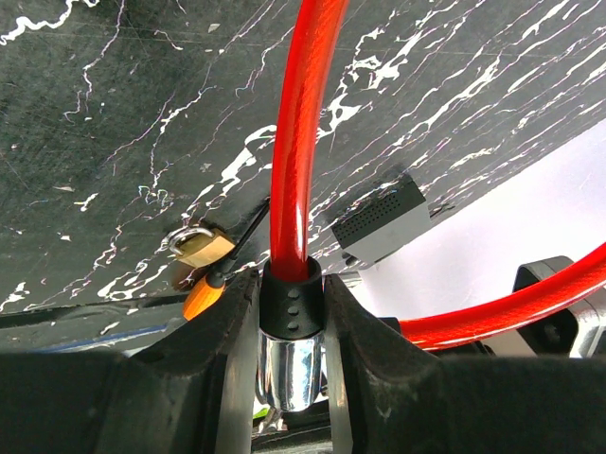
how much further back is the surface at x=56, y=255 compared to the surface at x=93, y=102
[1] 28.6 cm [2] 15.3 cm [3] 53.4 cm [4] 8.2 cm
[4] 8.2 cm

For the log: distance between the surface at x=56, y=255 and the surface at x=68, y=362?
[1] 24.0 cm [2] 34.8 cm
[1] 24.0 cm

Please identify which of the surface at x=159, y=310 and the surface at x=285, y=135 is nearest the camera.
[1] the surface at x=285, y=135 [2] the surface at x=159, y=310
[1] the surface at x=285, y=135

